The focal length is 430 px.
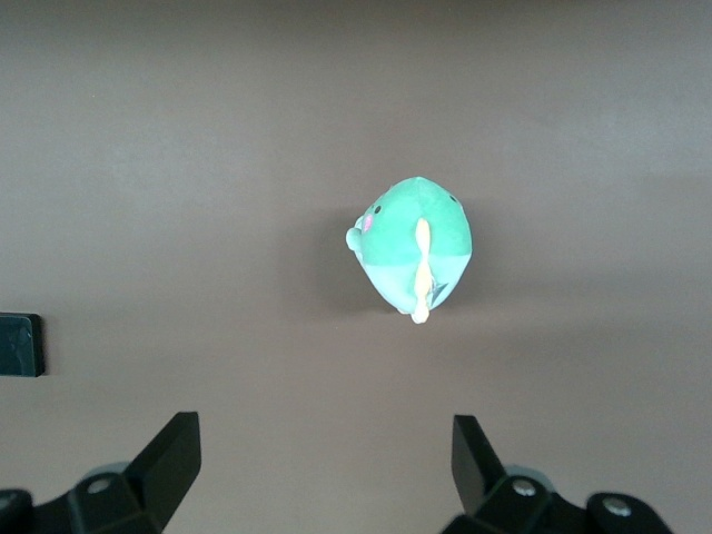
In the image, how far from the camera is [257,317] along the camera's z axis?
565 millimetres

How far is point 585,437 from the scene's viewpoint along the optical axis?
22.77 inches

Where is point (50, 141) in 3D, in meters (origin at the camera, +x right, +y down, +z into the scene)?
(-0.389, -0.160, 0.538)

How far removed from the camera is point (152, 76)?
0.524m

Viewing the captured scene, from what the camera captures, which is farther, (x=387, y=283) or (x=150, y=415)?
(x=150, y=415)

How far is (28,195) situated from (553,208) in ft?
2.195

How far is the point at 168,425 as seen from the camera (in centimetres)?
14.1

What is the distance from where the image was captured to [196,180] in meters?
0.541

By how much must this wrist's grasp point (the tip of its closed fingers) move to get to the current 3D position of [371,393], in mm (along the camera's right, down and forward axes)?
(27, 107, 413)

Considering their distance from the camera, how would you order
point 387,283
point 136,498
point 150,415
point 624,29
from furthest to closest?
point 150,415 → point 624,29 → point 387,283 → point 136,498

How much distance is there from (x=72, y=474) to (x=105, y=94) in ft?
1.708

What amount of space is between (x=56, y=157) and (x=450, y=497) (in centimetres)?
68.9

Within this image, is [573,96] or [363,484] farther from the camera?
[363,484]

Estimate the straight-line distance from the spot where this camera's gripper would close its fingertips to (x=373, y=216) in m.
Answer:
0.255

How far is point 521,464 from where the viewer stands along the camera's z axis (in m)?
0.585

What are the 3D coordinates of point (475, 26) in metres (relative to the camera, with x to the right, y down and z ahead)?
(0.139, -0.289, 0.509)

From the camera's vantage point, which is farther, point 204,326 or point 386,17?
point 204,326

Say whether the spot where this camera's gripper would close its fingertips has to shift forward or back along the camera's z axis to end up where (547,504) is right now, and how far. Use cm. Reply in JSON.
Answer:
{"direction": "back", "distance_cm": 6.4}

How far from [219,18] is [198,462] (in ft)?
1.716

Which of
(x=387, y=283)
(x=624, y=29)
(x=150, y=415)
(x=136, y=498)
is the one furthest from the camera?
(x=150, y=415)

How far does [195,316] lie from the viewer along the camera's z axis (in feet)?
1.858

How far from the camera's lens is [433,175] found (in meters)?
0.534

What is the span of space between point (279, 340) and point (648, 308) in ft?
1.577

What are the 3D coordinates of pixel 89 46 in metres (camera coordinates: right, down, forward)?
(-0.329, -0.272, 0.520)

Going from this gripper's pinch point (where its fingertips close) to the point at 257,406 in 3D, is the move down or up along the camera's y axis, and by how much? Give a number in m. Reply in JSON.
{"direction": "down", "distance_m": 0.127}

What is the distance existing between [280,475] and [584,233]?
519 millimetres

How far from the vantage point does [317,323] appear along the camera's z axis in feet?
1.852
